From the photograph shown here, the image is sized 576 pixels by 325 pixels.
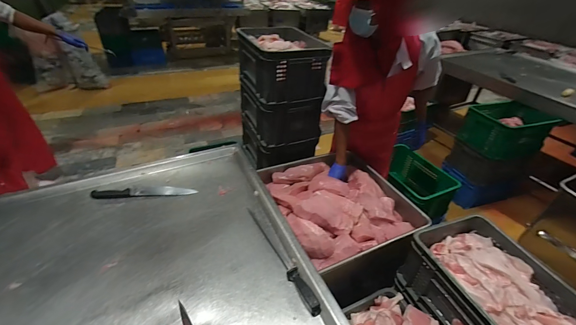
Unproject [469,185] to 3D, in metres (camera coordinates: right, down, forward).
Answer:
(1.378, 0.174, 2.103)

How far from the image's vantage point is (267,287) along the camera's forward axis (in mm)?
738

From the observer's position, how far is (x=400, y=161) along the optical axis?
6.883 ft

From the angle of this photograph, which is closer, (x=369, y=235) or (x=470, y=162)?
(x=369, y=235)

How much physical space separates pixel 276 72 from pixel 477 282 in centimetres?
110.5

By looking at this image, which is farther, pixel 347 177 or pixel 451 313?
pixel 347 177

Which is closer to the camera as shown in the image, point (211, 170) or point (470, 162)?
point (211, 170)

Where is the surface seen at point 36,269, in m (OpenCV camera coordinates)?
(-0.700, 0.298, 0.769)

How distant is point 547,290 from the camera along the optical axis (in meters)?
0.94

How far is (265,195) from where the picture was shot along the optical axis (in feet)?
3.27

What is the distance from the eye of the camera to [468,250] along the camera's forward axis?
1022mm

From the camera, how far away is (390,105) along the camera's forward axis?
1.31 meters

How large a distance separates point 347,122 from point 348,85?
0.16m

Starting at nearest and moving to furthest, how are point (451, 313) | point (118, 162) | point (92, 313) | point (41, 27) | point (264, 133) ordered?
point (92, 313) < point (451, 313) < point (264, 133) < point (41, 27) < point (118, 162)

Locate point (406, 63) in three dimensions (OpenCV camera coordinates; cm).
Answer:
(47.3, -39.5, 110.8)

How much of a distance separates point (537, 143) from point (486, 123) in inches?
18.48

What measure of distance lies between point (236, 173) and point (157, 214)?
0.32 m

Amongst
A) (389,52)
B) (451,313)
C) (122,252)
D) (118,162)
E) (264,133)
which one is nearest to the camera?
(122,252)

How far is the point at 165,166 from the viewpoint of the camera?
1.16 m

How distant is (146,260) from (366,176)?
40.12 inches

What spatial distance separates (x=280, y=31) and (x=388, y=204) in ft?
3.64

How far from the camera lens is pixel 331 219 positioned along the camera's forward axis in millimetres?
1108

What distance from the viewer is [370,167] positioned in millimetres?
1492
